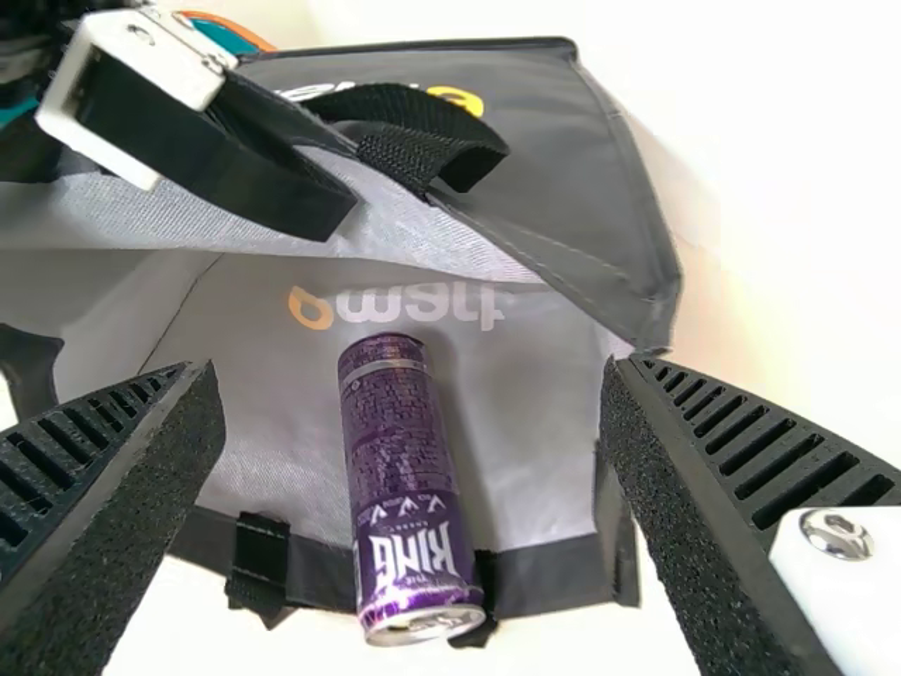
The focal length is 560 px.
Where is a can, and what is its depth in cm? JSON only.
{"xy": [414, 556], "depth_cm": 23.5}
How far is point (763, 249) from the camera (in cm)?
41.8
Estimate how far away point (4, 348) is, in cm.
17.1
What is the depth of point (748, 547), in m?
0.06
